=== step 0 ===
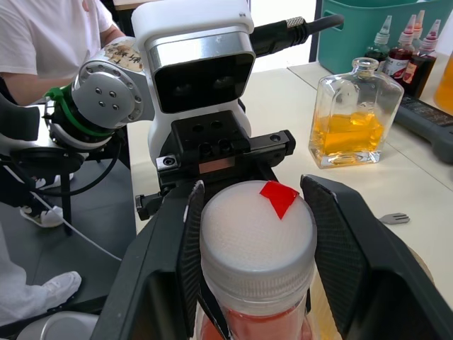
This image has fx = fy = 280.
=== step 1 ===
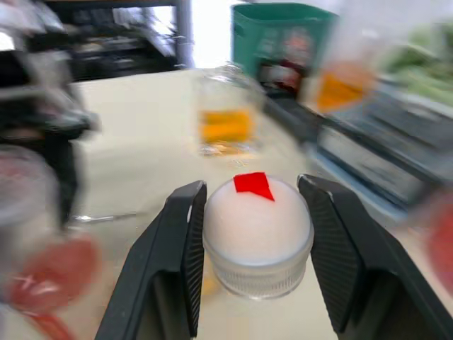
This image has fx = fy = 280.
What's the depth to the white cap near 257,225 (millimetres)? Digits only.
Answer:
80
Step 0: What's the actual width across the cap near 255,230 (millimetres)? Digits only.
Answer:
33
